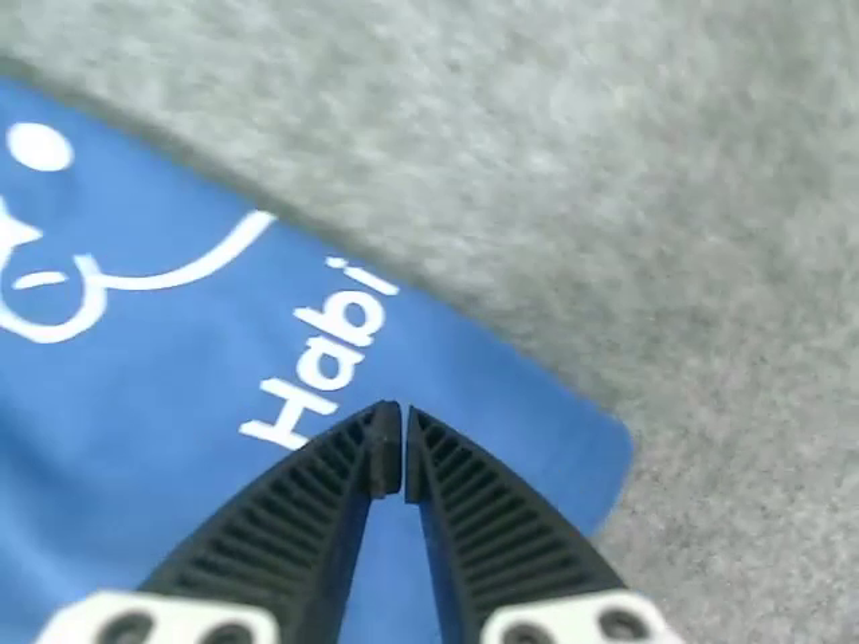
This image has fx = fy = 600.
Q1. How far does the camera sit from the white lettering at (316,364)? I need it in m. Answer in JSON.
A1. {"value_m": 0.166}

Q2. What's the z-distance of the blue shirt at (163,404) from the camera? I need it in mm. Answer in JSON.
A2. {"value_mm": 164}

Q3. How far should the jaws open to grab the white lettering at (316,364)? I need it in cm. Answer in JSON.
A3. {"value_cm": 1.5}

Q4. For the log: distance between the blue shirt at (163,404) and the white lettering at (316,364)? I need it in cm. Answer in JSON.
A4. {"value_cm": 4.2}

